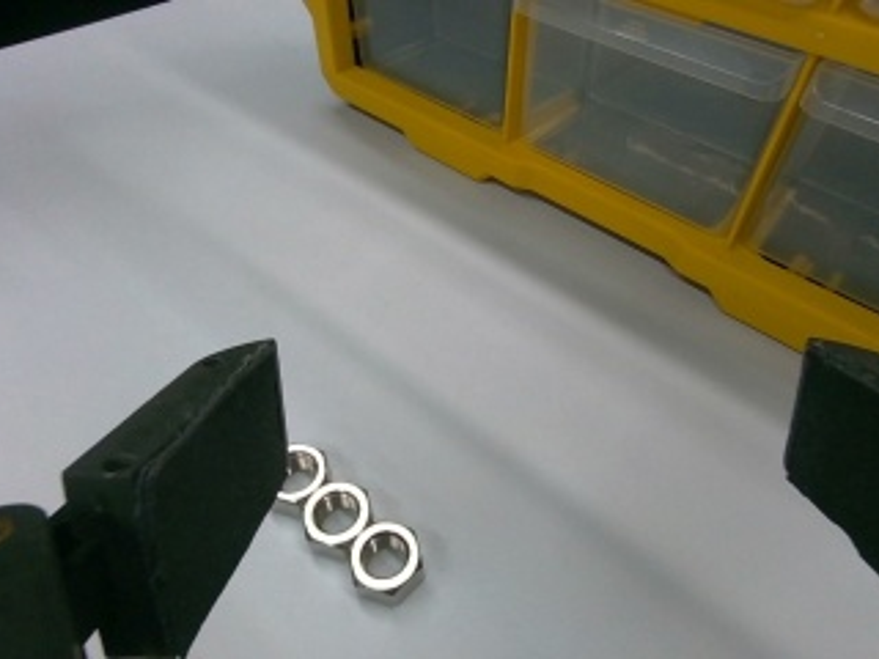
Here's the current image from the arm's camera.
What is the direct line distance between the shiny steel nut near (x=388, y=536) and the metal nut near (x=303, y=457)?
A string stretched from the shiny steel nut near (x=388, y=536) to the metal nut near (x=303, y=457) would measure 4 cm.
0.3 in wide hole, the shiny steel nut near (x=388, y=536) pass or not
No.
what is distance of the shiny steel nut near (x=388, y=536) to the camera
Looking through the camera, the shiny steel nut near (x=388, y=536) is about 18 cm away.
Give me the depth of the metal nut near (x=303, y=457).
Seen from the camera, the metal nut near (x=303, y=457) lies at a depth of 20 cm.
